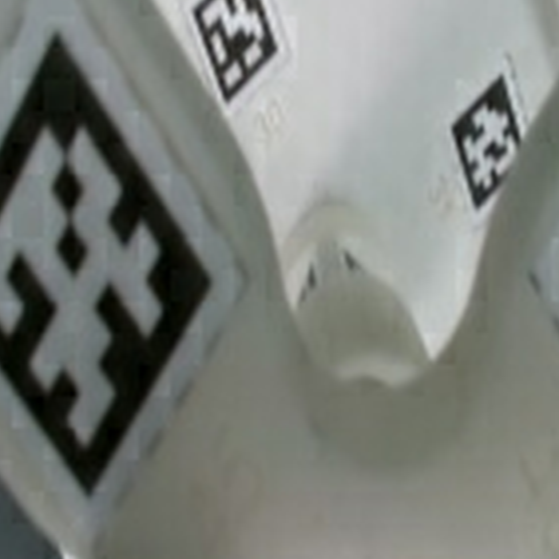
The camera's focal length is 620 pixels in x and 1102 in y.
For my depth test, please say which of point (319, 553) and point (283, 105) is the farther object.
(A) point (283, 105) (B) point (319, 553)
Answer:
(A) point (283, 105)
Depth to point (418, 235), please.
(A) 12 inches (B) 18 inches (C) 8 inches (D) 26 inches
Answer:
(C) 8 inches
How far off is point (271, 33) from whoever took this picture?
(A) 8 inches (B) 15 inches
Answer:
(A) 8 inches
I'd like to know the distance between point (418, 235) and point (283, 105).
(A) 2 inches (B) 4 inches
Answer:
(A) 2 inches
